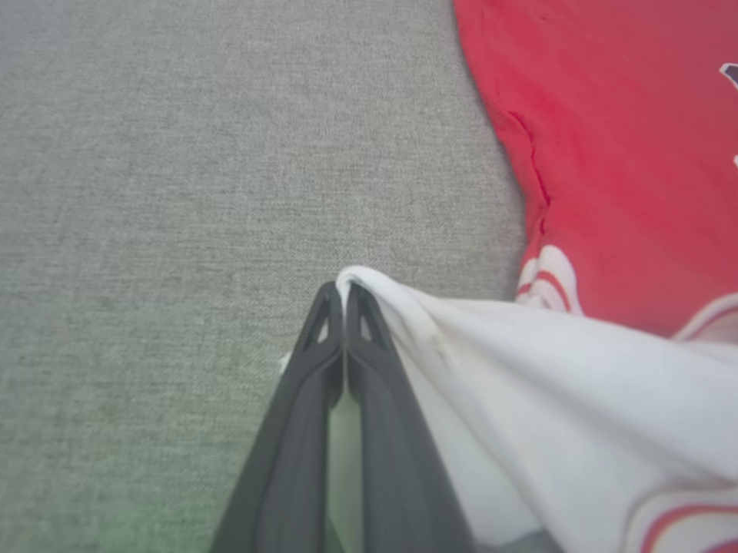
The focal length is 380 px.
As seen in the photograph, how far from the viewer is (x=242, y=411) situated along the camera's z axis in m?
0.10

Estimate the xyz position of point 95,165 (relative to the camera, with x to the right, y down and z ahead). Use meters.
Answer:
(-0.098, -0.040, 0.129)

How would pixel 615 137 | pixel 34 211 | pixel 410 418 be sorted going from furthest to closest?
1. pixel 615 137
2. pixel 34 211
3. pixel 410 418

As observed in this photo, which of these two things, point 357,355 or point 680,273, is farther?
point 680,273

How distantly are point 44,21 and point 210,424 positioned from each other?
230 millimetres

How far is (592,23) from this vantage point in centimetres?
20.6

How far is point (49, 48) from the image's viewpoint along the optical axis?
0.543 ft

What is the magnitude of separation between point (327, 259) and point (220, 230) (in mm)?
36

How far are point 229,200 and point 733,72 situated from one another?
27.0 centimetres

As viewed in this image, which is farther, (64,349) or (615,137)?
(615,137)

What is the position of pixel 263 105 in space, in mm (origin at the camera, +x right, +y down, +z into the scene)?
(-43, -70, 149)

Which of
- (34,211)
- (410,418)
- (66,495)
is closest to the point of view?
(410,418)

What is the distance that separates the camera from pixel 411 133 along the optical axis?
0.482 feet

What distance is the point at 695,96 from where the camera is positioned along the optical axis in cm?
17.6

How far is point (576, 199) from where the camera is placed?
13.5cm

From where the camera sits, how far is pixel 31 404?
93 millimetres

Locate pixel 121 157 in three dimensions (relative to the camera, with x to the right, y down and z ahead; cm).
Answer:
(-9.0, -4.4, 13.1)

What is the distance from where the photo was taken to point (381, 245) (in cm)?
12.1

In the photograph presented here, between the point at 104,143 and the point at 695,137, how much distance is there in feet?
0.81

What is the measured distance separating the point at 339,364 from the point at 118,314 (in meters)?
0.07

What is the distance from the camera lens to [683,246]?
0.425ft

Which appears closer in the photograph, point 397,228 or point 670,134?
point 397,228

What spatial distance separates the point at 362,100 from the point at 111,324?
124 mm
